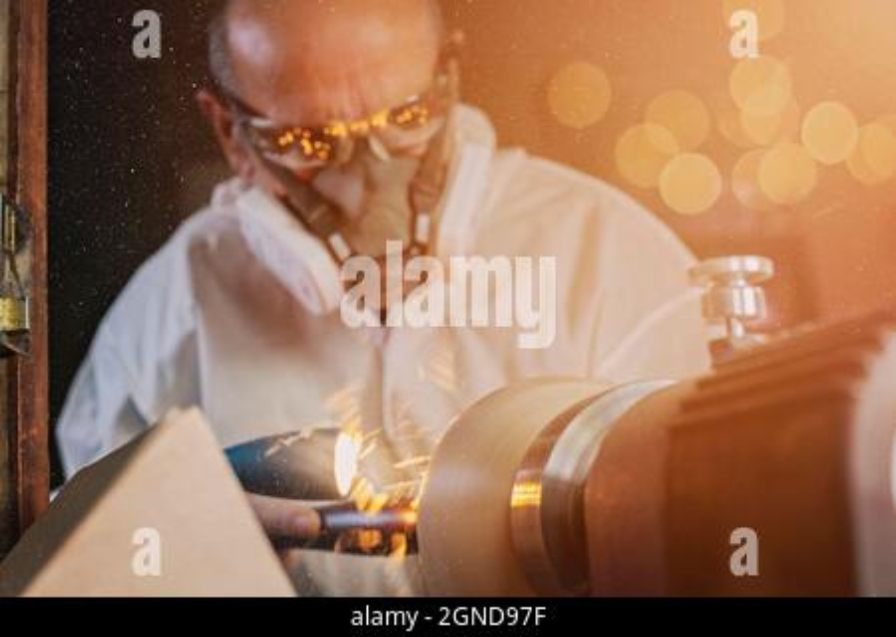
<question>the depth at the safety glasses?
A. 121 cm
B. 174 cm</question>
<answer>A.</answer>
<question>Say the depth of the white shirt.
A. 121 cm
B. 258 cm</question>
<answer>A.</answer>
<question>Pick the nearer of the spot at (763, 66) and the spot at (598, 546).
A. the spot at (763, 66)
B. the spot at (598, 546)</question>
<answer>B.</answer>
